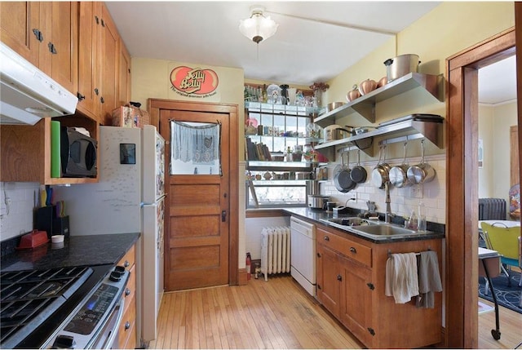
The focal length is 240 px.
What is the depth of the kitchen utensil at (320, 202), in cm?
324.0
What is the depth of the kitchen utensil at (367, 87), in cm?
241.2
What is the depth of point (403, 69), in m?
2.029
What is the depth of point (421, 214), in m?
2.043
